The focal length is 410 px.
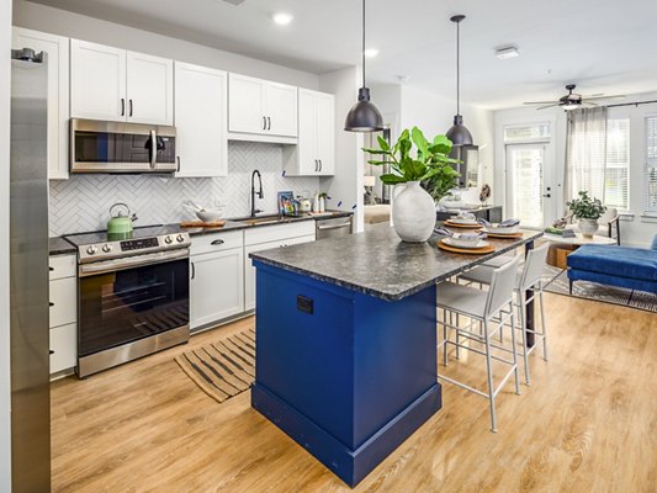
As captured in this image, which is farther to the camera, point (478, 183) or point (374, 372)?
point (478, 183)

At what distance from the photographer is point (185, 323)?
351cm

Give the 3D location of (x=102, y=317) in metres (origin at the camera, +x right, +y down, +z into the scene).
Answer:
(-1.61, 0.51, 3.00)

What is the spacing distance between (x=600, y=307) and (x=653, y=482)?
282 cm

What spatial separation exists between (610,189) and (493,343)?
595 cm

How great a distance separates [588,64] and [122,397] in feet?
20.3

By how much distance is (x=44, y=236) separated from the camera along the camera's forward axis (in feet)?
4.81

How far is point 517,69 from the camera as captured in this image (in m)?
5.36

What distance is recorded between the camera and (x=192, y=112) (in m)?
3.75

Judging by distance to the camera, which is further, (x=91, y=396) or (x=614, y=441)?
(x=91, y=396)

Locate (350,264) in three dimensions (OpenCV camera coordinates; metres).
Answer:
(0.11, 0.09, 2.07)

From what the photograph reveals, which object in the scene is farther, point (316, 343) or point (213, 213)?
point (213, 213)

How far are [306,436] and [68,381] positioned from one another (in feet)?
6.05

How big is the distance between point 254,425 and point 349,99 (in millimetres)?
3933

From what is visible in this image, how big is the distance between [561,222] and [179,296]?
19.1 ft

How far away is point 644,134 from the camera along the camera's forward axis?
7053 millimetres

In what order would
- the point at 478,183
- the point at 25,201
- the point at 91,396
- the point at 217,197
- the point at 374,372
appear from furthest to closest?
1. the point at 478,183
2. the point at 217,197
3. the point at 91,396
4. the point at 374,372
5. the point at 25,201

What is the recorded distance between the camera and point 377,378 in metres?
1.99

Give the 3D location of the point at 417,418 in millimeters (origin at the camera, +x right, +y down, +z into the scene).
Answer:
(491, 949, 2258)

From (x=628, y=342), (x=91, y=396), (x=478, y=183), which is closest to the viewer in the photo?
(x=91, y=396)

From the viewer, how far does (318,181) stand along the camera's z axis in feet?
17.7

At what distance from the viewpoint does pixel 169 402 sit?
263 cm

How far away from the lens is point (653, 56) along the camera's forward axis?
479cm
